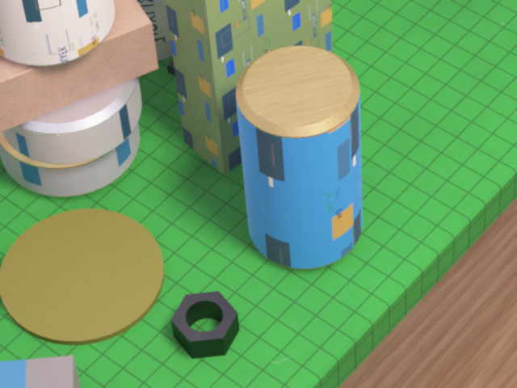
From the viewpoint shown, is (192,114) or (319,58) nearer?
(319,58)

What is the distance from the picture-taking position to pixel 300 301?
1.020m

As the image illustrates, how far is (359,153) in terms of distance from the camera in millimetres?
990

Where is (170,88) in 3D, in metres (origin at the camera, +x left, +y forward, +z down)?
(0.055, 1.130, -0.066)

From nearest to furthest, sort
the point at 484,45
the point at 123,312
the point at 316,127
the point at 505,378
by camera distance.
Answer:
the point at 316,127
the point at 123,312
the point at 484,45
the point at 505,378

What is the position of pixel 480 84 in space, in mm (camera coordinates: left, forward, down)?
(-137, 1117, -68)

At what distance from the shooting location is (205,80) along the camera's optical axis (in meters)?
1.026

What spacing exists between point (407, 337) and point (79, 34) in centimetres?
94.4

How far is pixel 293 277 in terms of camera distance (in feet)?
3.381

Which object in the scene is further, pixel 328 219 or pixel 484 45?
pixel 484 45

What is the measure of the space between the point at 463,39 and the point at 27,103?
29.3 cm

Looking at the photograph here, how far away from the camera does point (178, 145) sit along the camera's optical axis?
109.9 centimetres

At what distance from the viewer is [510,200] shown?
1.089m

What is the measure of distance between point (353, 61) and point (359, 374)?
75.0cm

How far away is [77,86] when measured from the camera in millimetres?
1022

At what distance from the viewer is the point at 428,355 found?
184.5 cm

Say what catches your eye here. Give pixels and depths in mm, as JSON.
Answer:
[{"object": "coaster", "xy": [81, 276], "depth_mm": 1034}, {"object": "nut", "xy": [203, 310], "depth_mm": 1010}]

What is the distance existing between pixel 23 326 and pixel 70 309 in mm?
28
